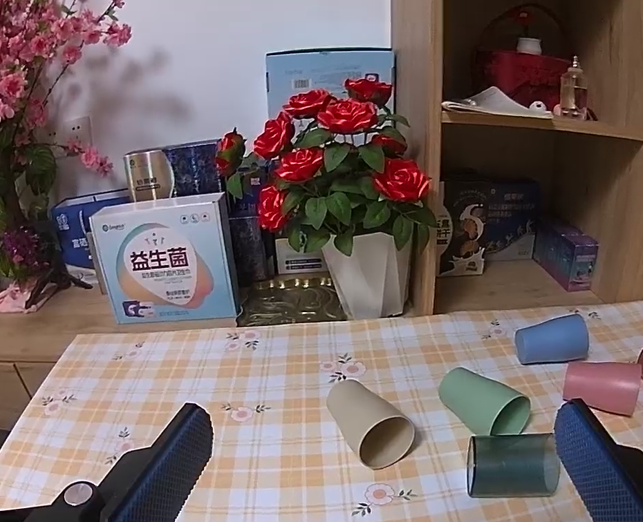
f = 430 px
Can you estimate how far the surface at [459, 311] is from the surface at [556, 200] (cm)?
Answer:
48.1cm
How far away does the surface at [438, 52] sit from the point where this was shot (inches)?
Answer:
22.0in
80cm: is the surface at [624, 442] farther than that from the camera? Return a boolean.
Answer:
False
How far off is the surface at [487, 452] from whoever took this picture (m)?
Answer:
0.367m
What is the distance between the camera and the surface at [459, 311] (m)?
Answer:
0.735m
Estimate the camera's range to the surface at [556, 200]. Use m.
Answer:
0.956m
